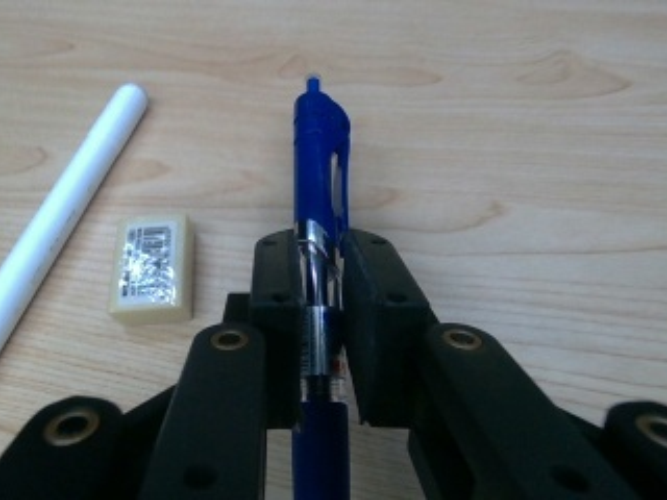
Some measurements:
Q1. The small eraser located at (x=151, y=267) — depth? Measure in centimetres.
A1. I'd estimate 13.5cm.

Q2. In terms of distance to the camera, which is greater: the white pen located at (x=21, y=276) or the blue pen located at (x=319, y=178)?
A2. The white pen is the farther one.

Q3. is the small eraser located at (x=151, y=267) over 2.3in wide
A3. No.

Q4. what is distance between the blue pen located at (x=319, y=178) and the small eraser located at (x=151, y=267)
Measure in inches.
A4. It's about 2.3in.

